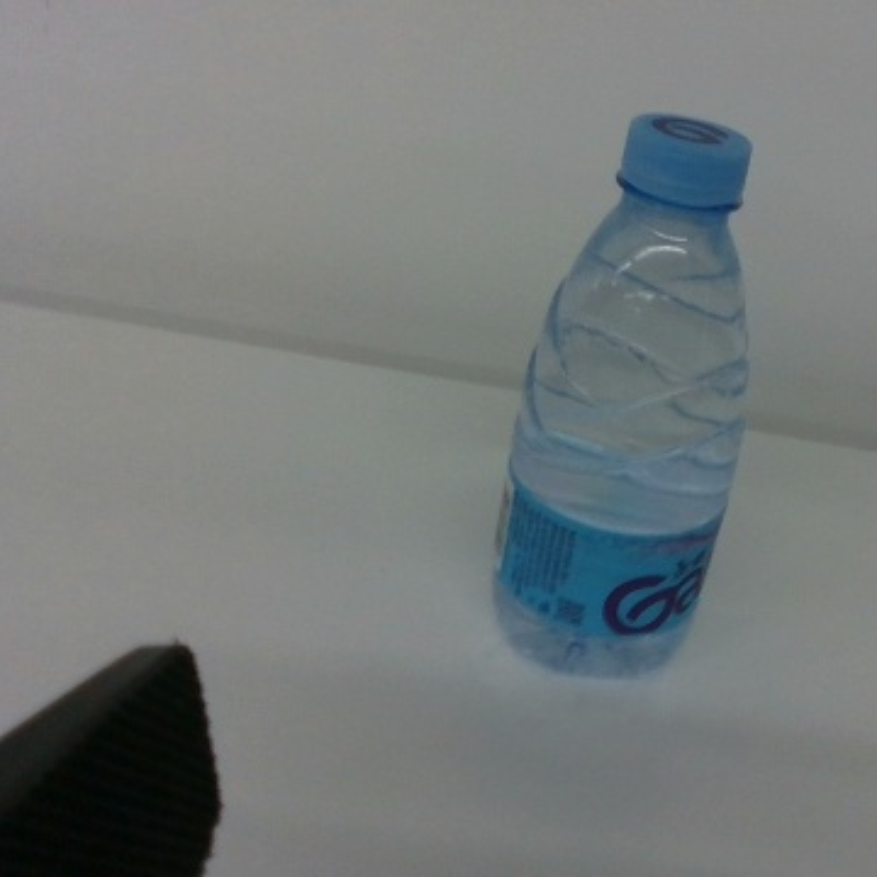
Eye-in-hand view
| jaw tips to the bottle forward along the approach axis | 17.0 cm. |
